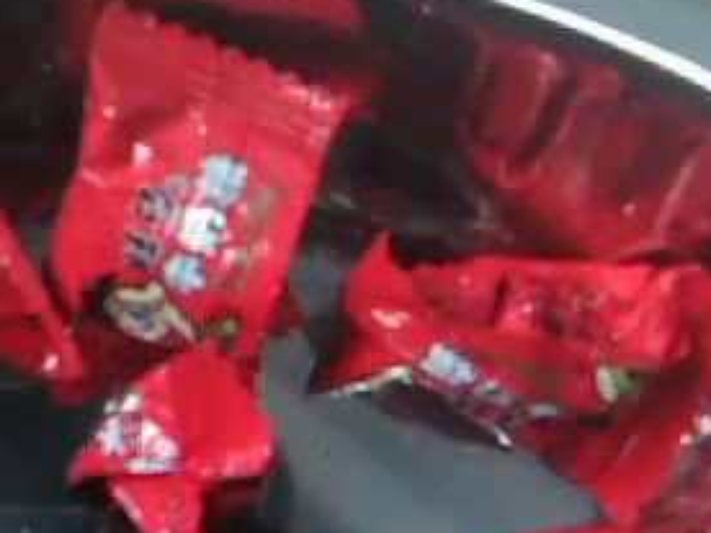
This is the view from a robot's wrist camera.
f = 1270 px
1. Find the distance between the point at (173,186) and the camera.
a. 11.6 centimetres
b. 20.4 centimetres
a.
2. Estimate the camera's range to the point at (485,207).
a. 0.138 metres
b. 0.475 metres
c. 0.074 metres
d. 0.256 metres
a.
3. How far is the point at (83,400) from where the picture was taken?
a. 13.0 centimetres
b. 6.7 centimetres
a.
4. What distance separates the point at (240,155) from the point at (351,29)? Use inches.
0.6 inches
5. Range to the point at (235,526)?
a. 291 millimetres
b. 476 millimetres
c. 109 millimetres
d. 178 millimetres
c.
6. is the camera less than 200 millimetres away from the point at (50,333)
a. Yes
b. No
a.
